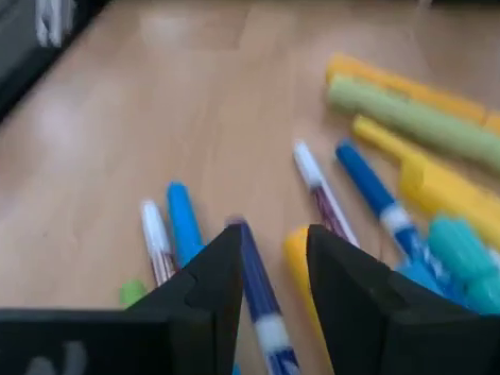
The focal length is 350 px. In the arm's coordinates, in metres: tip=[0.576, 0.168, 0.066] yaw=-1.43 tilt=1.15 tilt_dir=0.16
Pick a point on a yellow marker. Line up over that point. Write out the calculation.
Yellow marker: at (459, 108)
Where the gripper would land: (267, 316)
Gap right in the picture ≈ 0.116 m
Gap up in the picture ≈ 0.112 m
Picture right, in the arm's axes = (cos(yaw), sin(yaw)) = (cos(-1.43), sin(-1.43)) = (0.140, -0.990)
Picture up, in the arm's axes = (-sin(yaw), cos(yaw)) = (0.990, 0.140)
Move = gap right × picture right + gap up × picture up = 0.116 × (0.140, -0.990) + 0.112 × (0.990, 0.140) = (0.127, -0.099) m
Target = tip + move = (0.576, 0.168) + (0.127, -0.099) = (0.703, 0.069) m
Distance to move = √(0.127² + (-0.099)²) = 0.161 m
Already lined up (within 0.02 m)? 0.161 ≥ 0.02, so no
